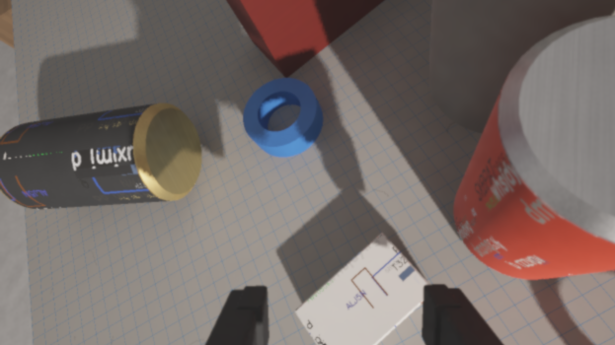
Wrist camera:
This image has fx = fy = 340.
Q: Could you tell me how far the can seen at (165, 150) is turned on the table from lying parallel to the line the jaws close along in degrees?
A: about 1 deg
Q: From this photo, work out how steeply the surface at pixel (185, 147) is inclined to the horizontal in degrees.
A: about 90 deg
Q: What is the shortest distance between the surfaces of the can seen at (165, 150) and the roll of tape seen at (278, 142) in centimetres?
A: about 3.9 centimeters
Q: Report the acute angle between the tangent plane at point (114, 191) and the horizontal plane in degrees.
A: about 67 deg
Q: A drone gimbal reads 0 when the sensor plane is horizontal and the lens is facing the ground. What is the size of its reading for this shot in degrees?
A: about 25 deg
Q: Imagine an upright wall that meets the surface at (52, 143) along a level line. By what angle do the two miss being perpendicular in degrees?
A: about 3 deg
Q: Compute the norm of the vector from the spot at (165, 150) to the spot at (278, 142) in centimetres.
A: about 7.2 centimeters
